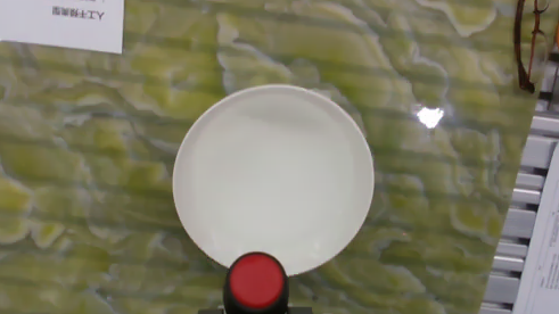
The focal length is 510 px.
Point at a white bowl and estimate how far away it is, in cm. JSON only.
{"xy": [273, 168], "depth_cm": 52.5}
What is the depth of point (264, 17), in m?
0.51
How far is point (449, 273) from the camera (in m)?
0.58
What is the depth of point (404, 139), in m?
0.54
